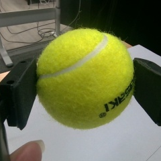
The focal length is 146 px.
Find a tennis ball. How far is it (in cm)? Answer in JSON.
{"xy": [85, 78], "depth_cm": 6.8}
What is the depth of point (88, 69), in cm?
6.8
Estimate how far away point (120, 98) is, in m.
0.07
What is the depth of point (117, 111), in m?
0.08
